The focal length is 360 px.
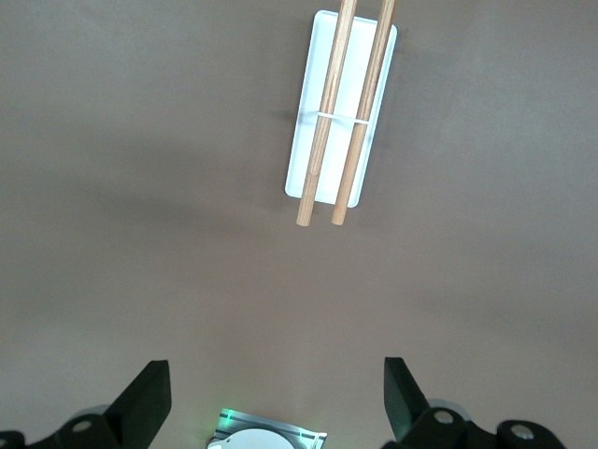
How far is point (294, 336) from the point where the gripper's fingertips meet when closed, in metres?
0.44

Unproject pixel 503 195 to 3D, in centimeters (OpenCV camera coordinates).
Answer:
(28.7, -4.7, 51.3)

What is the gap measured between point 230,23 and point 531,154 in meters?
0.44

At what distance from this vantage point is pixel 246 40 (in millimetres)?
467

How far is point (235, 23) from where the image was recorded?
18.17 inches

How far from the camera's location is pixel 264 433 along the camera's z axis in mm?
637

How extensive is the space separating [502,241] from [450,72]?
25.4 cm

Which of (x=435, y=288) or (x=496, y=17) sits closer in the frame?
(x=496, y=17)

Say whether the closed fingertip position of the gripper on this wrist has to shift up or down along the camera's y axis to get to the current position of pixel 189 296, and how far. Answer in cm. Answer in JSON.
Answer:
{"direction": "down", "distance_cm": 4.7}

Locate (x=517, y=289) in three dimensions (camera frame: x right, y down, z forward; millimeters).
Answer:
(332, 94, 555)

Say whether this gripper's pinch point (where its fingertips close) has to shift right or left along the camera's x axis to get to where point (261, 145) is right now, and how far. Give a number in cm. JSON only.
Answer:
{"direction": "left", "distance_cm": 4.6}

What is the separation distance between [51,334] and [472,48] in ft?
2.54

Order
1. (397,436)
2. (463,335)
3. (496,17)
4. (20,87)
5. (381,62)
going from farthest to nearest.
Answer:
1. (463,335)
2. (20,87)
3. (496,17)
4. (381,62)
5. (397,436)

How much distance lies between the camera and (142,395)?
0.12 metres

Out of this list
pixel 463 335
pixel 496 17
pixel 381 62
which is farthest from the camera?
pixel 463 335

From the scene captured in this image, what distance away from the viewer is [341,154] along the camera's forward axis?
495 mm

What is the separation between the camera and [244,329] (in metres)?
0.59

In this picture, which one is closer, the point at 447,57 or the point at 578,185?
the point at 447,57

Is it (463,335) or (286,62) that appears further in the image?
(463,335)

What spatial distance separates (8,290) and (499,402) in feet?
2.75

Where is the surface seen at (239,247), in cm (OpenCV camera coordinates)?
(-9.4, 2.9, 55.0)

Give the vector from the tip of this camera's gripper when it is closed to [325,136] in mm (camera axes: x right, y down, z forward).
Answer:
(35, -158, 211)

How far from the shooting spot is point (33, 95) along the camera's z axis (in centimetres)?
49.4

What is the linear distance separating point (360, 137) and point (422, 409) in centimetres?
32.5

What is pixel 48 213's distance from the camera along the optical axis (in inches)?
21.36

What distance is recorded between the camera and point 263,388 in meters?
0.62

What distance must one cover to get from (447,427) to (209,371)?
58.7 centimetres
